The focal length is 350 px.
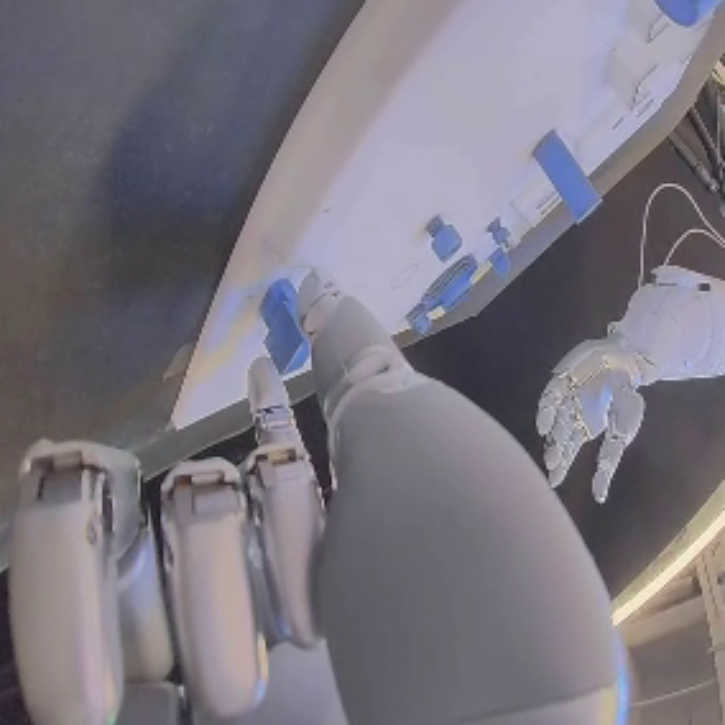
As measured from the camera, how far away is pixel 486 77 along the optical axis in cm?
8.6

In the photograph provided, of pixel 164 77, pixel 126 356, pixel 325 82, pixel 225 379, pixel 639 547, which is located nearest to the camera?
pixel 164 77

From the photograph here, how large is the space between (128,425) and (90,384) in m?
0.05

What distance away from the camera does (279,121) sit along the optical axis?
0.270 feet

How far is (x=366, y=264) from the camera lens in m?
0.15

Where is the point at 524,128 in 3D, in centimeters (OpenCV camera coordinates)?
(6.7, -8.1, 12.6)

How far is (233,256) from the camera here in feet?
0.36

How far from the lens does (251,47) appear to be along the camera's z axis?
0.06m

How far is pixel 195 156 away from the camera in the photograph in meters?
0.07

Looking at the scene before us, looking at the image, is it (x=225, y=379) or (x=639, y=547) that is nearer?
(x=225, y=379)

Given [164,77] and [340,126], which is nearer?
[164,77]

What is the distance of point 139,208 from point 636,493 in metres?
1.47

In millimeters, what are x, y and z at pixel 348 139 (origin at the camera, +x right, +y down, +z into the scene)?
(-4, -46, 83)

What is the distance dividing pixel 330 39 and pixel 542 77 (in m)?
0.08

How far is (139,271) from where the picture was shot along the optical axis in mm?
87

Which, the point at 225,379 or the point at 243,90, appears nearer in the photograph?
the point at 243,90

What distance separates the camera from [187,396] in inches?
6.34

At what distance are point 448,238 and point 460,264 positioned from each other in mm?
158

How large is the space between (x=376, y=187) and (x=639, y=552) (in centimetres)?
151.4

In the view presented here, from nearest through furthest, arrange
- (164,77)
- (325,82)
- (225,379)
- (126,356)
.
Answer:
(164,77) < (325,82) < (126,356) < (225,379)

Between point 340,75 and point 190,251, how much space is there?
0.06 meters

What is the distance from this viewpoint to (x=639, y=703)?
1.53m

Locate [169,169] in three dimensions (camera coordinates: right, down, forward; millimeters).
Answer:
(-45, -38, 71)
